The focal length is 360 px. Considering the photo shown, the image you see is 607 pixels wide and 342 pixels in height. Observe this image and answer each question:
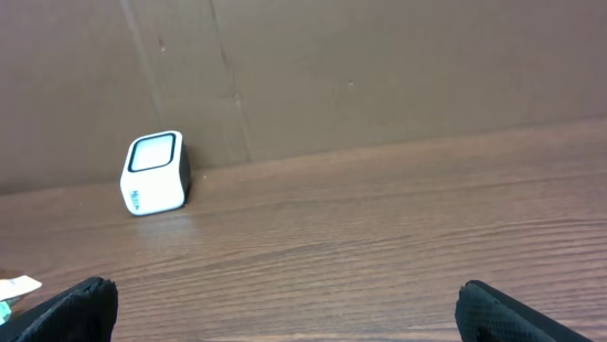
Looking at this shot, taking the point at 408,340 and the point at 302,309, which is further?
the point at 302,309

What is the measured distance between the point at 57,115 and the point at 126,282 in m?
0.420

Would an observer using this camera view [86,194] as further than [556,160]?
Yes

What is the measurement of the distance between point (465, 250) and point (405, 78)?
0.313 m

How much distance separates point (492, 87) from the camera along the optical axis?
57.4 centimetres

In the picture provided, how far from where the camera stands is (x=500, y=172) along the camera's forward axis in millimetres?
478

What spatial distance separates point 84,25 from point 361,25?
450 millimetres

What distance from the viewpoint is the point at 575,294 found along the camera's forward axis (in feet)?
0.973

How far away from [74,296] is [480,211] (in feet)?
1.373

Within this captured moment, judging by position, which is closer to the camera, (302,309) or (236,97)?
(302,309)

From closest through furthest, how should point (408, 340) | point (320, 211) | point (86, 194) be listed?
point (408, 340)
point (320, 211)
point (86, 194)

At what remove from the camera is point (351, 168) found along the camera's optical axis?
1.841ft

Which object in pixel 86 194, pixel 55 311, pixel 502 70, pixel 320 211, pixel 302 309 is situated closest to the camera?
pixel 55 311

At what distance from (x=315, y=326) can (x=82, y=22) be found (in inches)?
23.21

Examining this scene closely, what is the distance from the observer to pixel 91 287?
3.27 inches

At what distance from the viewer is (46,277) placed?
17.00 inches

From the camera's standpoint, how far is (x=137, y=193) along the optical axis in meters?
0.516

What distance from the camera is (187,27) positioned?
560 mm

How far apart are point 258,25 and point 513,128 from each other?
0.442m

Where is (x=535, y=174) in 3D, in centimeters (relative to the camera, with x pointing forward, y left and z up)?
(46.2, -29.3, -0.5)

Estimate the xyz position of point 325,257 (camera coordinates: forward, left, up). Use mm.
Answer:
(384, -23, -92)

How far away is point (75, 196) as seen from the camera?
64.1 cm

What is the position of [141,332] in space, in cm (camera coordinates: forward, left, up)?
(33.0, 15.2, -15.2)
